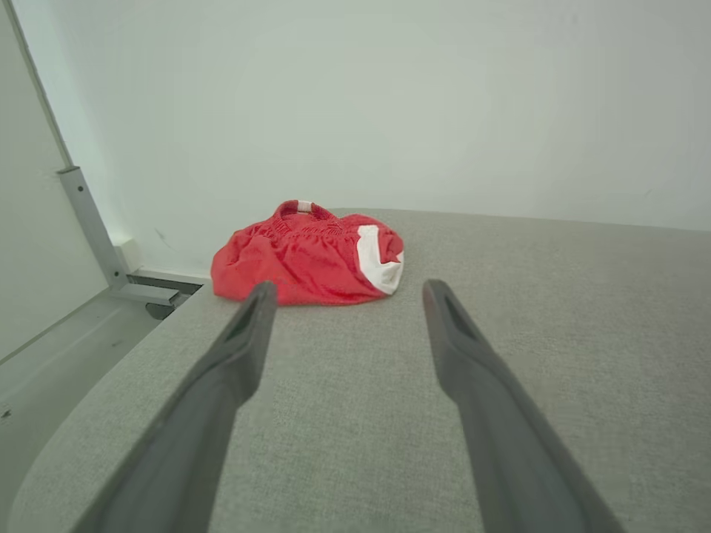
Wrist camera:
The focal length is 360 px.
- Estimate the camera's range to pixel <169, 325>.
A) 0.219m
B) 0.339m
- B
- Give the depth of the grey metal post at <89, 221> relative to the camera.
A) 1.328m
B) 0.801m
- B
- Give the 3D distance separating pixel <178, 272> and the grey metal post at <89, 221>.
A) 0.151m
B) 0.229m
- B
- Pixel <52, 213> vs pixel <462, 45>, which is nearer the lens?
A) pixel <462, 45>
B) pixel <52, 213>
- A
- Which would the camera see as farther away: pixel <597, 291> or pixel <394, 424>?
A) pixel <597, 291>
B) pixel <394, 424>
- A
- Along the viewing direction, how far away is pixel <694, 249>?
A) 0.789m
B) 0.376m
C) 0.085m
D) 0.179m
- B
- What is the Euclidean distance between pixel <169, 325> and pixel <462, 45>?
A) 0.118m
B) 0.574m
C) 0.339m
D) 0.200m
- B
